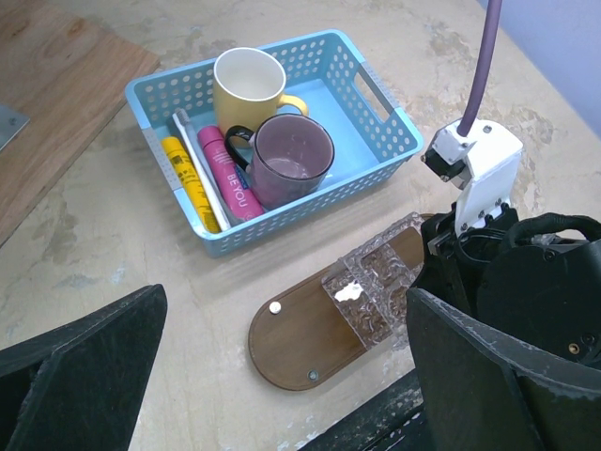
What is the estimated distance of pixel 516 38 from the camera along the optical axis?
2.614 feet

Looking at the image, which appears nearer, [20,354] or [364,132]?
[20,354]

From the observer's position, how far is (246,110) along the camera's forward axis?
45.0 cm

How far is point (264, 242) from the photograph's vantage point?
1.599 ft

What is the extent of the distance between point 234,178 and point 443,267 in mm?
279

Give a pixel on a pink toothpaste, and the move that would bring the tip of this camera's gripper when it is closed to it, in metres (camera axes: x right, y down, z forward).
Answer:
[231,179], offset (-0.076, -0.079, 0.335)

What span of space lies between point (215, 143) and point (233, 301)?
0.190 metres

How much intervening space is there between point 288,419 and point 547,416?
1.294 feet

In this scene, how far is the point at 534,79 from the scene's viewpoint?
2.369ft

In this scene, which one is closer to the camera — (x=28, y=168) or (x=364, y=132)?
(x=28, y=168)

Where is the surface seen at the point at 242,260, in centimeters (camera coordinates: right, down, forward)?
(-6.7, 4.1, 47.3)

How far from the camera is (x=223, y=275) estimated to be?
0.461m

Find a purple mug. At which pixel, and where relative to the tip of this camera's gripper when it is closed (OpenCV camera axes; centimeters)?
(291, 160), offset (-0.5, -10.4, 34.2)

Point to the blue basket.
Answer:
[372, 94]

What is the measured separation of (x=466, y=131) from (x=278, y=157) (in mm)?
265

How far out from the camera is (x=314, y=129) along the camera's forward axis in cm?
46.6

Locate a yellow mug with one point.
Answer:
(252, 85)

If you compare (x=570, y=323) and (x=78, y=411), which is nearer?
(x=78, y=411)

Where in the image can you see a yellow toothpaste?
(187, 183)

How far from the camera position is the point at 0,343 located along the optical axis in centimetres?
38.9

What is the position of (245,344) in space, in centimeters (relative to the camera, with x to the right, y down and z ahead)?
(-5.9, 12.8, 43.6)

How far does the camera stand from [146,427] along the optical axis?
38.6 cm

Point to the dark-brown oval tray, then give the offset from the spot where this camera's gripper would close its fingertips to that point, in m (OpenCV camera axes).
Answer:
[305,333], offset (0.011, 0.088, 0.279)
